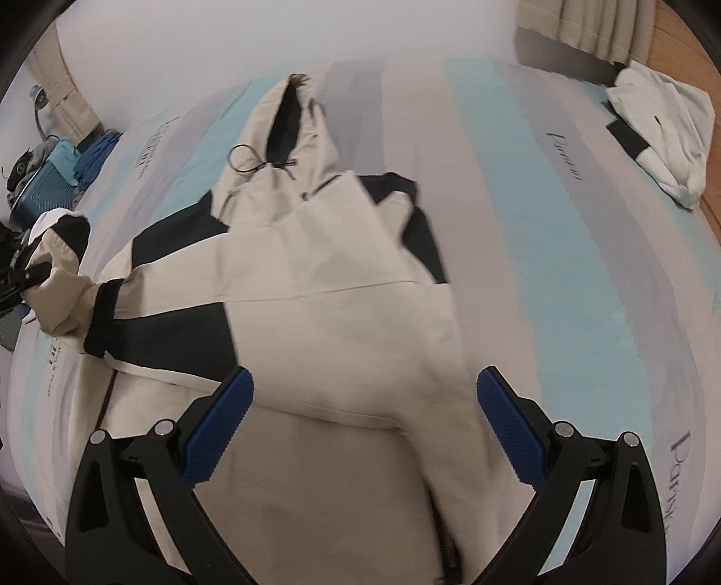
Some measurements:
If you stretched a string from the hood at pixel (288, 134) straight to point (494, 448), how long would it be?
494 mm
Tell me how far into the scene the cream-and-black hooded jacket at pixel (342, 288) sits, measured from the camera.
231 mm
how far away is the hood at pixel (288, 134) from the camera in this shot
390 mm
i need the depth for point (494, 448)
179 mm
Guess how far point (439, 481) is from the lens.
158 mm
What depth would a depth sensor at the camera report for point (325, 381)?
209 mm
